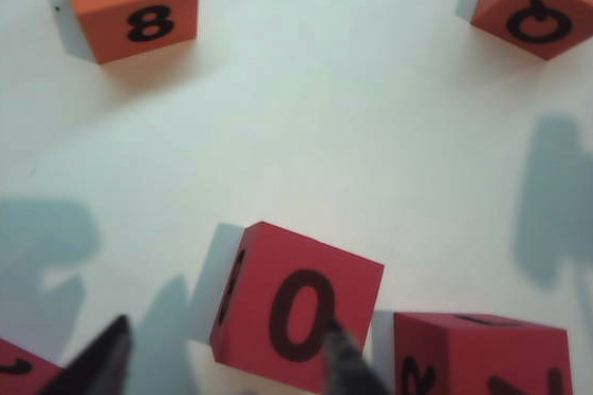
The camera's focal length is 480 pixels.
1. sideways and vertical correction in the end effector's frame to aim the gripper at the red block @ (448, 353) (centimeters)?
Right by 7.4 cm, down by 7.6 cm
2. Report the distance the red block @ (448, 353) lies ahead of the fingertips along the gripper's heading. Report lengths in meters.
0.055 m
